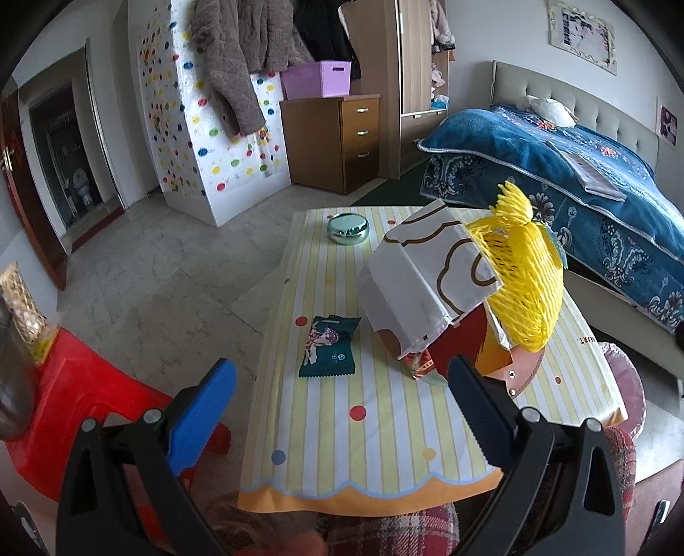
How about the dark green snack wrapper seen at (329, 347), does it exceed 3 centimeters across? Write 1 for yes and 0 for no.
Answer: 1
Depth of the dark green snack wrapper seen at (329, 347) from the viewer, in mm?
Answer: Its depth is about 262 millimeters.
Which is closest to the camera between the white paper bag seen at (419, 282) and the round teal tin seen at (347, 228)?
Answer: It's the white paper bag.
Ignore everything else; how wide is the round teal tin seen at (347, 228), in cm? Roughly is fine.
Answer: 7 centimeters or so.
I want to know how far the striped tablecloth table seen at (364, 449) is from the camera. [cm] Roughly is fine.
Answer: Around 20 centimeters.
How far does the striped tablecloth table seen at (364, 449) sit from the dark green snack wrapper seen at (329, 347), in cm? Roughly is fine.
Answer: About 11 centimeters apart.
